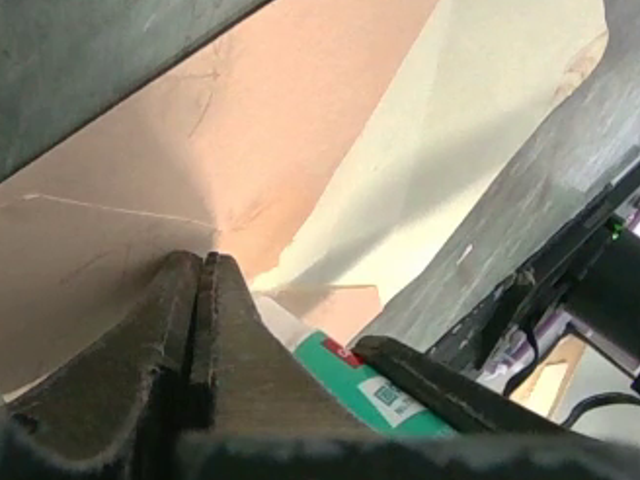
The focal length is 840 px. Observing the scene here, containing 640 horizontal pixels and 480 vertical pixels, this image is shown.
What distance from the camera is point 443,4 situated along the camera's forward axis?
0.166 m

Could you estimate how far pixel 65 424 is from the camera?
2.96 inches

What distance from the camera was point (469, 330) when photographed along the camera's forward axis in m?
0.441

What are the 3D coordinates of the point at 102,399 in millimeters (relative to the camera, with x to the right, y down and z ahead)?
(-21, 16, 82)

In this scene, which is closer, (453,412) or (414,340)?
(453,412)

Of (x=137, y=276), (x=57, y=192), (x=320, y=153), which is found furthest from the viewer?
(x=320, y=153)

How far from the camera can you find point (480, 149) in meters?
0.246

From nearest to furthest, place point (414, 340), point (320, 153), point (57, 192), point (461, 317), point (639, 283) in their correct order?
point (57, 192) → point (320, 153) → point (414, 340) → point (461, 317) → point (639, 283)

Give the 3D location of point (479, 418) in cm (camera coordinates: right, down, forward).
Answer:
(2.9, 3.3, 16.4)

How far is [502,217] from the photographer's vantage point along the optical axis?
0.342m

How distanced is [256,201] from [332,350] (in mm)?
34

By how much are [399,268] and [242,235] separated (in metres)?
0.105

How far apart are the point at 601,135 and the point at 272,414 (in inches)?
13.97

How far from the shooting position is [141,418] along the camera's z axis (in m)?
0.078

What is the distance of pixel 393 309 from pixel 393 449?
261 mm

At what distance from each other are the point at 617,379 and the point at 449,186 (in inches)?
19.31

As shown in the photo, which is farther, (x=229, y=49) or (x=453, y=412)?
(x=453, y=412)

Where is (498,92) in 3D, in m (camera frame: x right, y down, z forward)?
(0.047, -0.040, 0.228)

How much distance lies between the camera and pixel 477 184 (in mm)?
266

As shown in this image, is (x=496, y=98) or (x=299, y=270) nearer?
(x=299, y=270)

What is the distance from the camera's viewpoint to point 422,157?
21.4cm

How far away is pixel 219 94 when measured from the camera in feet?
0.407

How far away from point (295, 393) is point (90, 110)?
46mm
